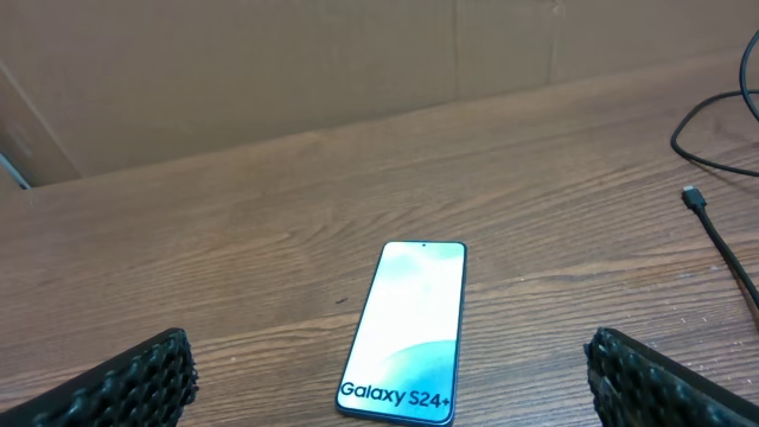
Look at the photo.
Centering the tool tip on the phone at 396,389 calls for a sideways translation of 1 cm to the right.
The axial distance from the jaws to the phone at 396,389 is 10 cm.
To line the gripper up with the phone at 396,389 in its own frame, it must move 13 cm down.
